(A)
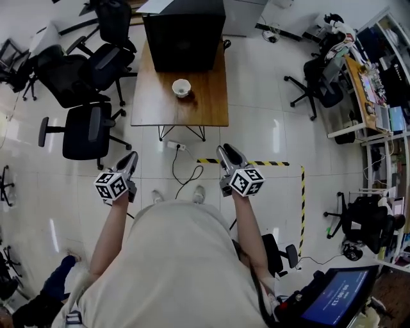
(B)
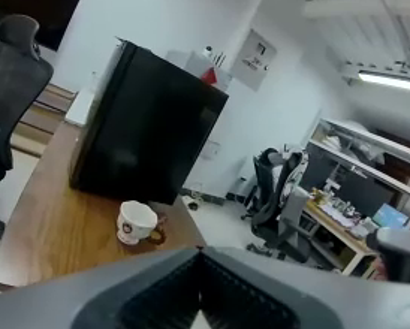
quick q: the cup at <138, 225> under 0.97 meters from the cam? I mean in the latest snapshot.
Yes.
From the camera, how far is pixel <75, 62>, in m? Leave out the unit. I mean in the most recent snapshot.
1.82
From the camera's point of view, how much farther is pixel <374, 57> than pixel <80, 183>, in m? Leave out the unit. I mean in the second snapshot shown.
2.01
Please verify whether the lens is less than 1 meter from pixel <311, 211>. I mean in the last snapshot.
No.
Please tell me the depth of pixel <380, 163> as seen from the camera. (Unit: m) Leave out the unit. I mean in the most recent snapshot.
4.11
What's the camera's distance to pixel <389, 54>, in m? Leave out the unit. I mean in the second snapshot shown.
2.38
